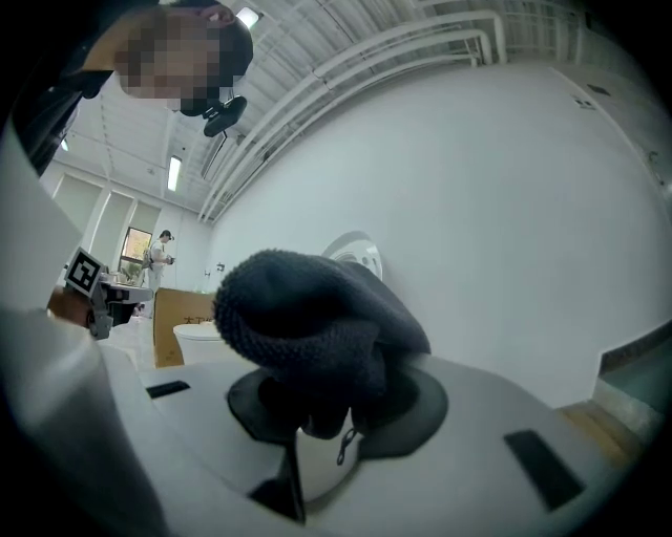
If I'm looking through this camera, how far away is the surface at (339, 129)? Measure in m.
1.212 m
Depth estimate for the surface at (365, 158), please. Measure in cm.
93.5 cm
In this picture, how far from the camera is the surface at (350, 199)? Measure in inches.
36.6 in
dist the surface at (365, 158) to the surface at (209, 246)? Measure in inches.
161.5 in
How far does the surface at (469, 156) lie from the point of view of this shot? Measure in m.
0.554 m
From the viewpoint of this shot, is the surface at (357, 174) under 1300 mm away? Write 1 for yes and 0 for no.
1
